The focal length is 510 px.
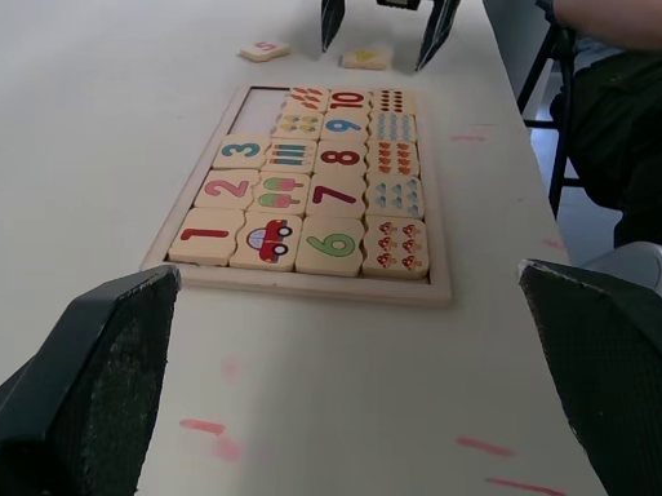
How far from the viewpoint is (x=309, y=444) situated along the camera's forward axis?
0.164 metres

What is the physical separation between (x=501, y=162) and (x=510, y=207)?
0.045 metres

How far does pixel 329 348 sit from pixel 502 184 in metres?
0.148

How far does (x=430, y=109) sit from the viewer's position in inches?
13.58

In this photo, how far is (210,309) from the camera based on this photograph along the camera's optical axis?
0.670 ft

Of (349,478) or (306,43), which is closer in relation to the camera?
(349,478)

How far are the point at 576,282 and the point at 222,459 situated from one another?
121 mm

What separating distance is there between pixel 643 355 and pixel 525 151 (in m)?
0.259

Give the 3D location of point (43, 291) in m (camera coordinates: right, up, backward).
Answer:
(-0.123, -0.019, -0.207)

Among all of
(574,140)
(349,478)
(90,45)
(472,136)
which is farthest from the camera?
(574,140)

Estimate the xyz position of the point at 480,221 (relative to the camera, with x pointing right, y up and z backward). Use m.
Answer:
(0.075, 0.013, -0.254)

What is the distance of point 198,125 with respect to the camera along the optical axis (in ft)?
1.048

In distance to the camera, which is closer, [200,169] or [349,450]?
[349,450]

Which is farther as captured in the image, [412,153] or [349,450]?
[412,153]

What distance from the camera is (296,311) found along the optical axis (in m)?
0.205

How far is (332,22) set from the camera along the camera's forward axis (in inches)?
16.16

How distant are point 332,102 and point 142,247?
0.169 meters

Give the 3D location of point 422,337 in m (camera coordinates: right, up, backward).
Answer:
(0.035, -0.035, -0.198)

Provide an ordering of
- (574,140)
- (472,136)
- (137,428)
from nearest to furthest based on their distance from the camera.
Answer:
(137,428), (472,136), (574,140)

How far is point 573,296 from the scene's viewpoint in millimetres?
87

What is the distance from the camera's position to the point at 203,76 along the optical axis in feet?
1.237

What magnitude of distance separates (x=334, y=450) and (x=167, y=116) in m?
0.250

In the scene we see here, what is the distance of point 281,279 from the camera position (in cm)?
21.4
